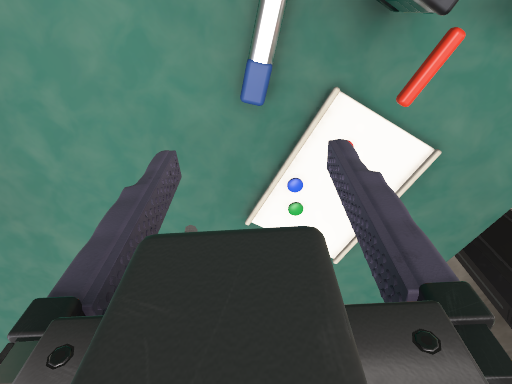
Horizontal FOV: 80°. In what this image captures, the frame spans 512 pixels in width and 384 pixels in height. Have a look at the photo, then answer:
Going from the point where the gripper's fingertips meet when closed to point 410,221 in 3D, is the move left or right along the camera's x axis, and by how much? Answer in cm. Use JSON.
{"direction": "right", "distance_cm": 5.2}

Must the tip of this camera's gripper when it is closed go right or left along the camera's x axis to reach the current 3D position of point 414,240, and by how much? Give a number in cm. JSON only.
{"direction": "right", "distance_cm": 4.9}

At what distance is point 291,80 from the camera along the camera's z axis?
1.183ft

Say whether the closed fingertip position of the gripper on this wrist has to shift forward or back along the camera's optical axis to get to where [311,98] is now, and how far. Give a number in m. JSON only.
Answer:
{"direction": "forward", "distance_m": 0.203}

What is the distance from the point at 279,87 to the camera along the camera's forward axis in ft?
1.197

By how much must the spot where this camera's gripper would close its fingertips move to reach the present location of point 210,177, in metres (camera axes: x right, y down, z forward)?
(-0.062, -0.002, 0.261)

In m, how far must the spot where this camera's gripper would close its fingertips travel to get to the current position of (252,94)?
0.201

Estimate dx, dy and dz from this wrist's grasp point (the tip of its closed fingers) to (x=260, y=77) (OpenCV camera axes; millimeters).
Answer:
(7, -108, 169)

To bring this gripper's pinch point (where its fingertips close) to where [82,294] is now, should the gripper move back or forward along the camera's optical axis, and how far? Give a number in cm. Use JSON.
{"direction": "back", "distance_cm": 8.5}

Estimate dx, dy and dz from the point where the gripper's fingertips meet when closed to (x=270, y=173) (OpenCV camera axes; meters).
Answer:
(0.022, -0.008, 0.257)

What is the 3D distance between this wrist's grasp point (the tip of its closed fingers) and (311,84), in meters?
0.234

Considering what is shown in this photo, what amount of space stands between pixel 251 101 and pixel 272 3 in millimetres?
98

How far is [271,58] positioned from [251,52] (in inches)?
0.88

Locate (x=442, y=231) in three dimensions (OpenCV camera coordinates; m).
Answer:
(0.290, 0.061, 0.476)

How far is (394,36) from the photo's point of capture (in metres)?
0.336

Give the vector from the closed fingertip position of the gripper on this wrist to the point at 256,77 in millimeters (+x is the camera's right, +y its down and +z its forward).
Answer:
(2, -108, 169)

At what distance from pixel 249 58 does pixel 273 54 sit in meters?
0.026

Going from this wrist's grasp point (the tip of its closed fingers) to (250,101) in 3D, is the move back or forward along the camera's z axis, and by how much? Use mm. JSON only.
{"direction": "forward", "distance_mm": 183}

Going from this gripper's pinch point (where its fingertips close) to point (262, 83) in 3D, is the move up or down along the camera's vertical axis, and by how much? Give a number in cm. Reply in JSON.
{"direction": "up", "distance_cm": 10.3}

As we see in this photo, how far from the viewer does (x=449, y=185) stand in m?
0.433
